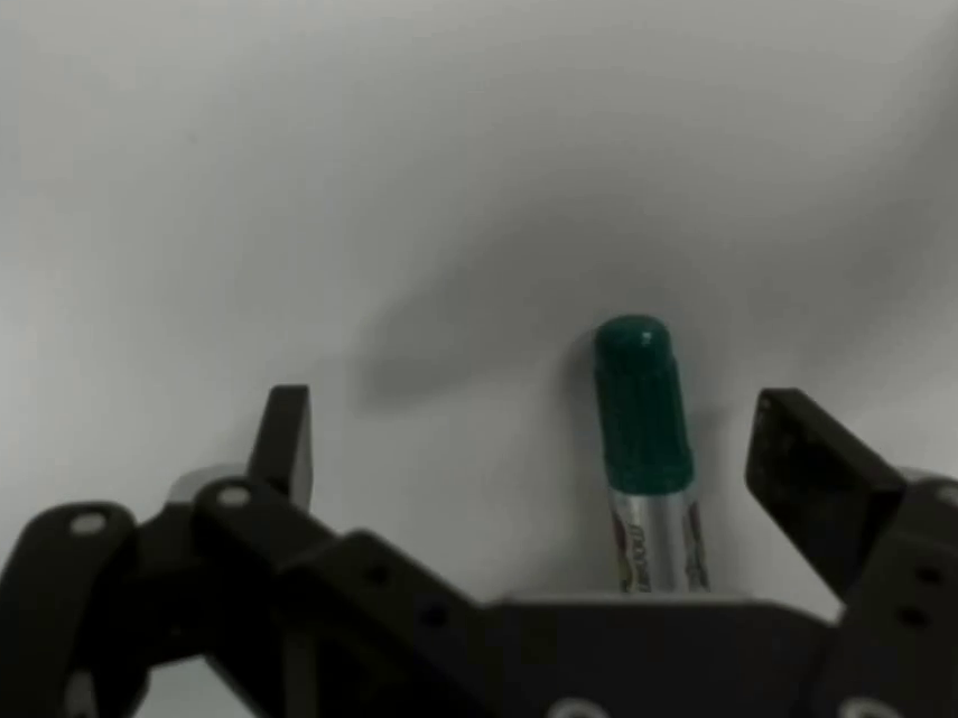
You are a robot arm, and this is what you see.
The breadth of the dark green cap is about 1.6 centimeters.
